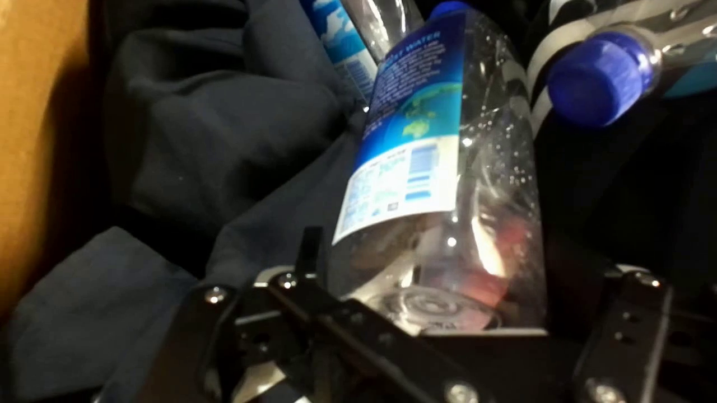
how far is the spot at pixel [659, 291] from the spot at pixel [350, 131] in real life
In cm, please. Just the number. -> 11.8
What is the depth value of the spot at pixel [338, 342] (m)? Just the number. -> 0.088
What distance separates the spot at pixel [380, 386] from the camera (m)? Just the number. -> 0.078
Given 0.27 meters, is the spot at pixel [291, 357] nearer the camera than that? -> yes
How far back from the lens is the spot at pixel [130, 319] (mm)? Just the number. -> 134
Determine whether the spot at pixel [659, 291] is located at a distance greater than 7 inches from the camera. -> no
